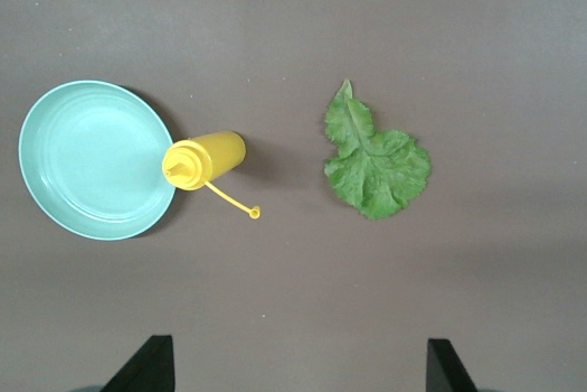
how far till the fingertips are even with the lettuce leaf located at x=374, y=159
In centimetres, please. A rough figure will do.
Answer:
37 centimetres along the approach axis.
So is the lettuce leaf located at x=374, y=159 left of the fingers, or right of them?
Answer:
Going by the photo, right.
